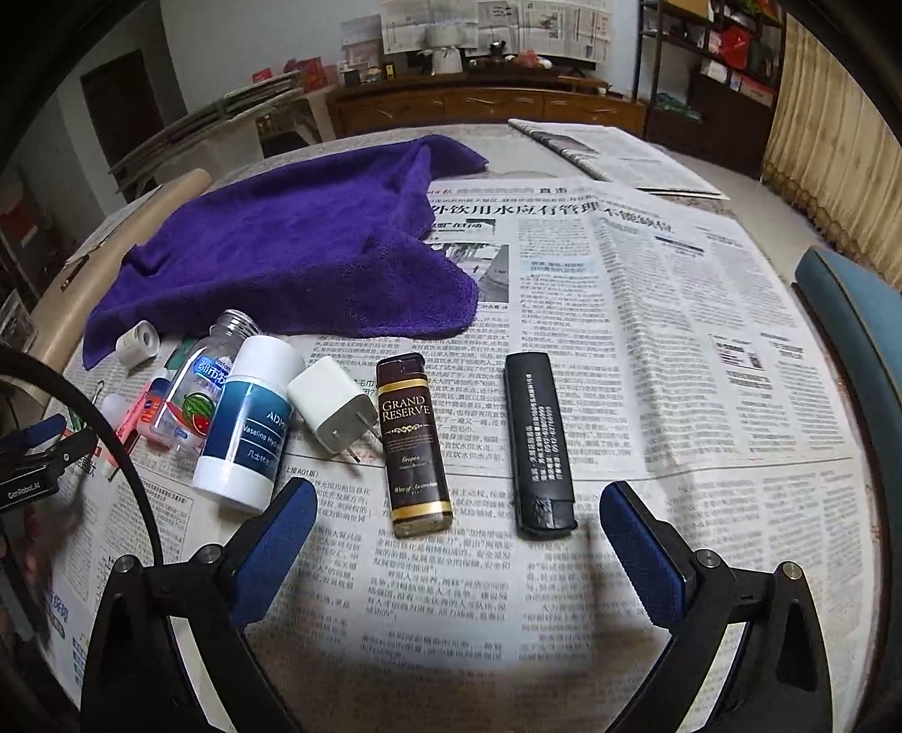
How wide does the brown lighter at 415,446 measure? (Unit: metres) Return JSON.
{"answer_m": 0.023}

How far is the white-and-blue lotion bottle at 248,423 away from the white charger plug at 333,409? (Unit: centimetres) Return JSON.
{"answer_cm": 3.7}

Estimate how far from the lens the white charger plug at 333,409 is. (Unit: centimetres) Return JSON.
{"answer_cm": 12.8}

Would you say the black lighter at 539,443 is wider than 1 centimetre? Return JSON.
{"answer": true}

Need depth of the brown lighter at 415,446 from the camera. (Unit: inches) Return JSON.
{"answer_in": 5.3}

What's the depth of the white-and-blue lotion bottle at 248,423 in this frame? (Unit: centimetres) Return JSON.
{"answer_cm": 12.0}

